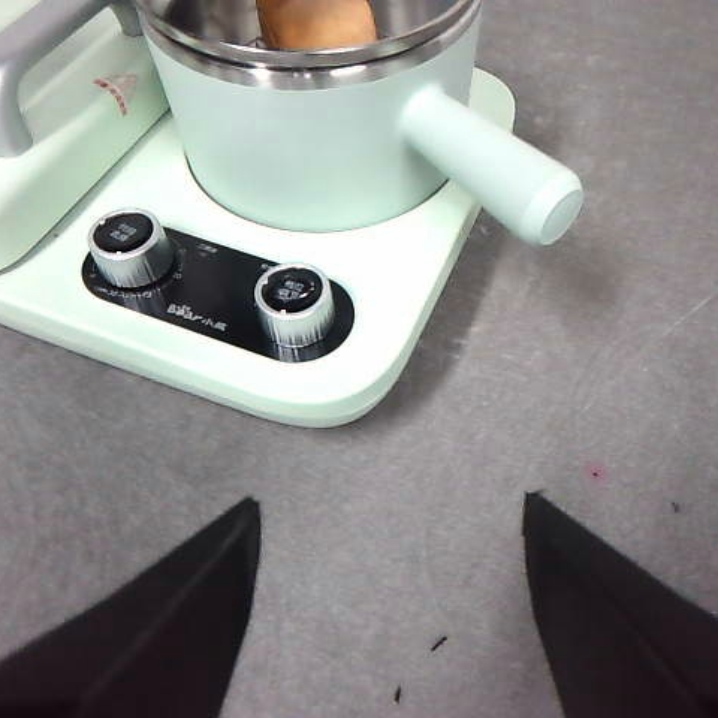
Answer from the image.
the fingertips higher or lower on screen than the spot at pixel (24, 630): Higher.
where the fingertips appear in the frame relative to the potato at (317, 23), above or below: Below.
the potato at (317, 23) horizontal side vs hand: Left.
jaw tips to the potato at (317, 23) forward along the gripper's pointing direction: 22.9cm.
